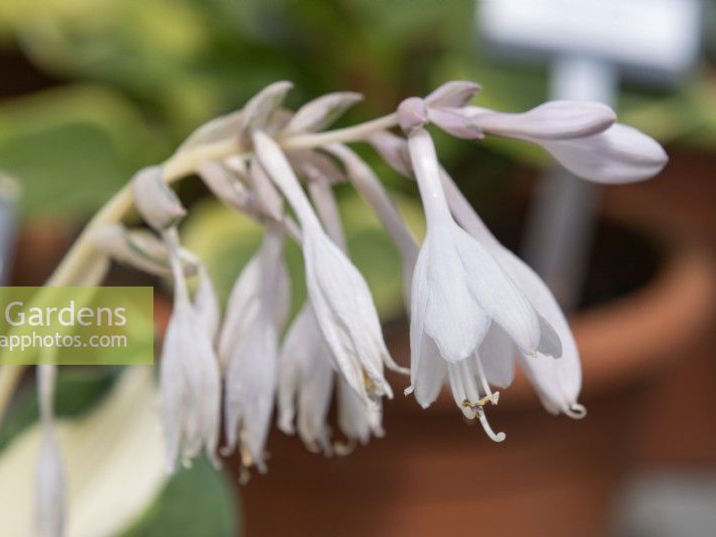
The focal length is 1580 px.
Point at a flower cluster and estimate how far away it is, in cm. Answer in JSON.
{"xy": [340, 307], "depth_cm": 21.6}
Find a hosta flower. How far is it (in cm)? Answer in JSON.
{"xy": [459, 295], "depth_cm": 20.6}
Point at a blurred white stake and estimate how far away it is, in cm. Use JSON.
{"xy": [568, 191], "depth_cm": 48.3}
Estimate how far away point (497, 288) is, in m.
0.207
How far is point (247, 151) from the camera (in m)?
0.234
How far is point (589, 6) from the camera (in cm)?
45.9
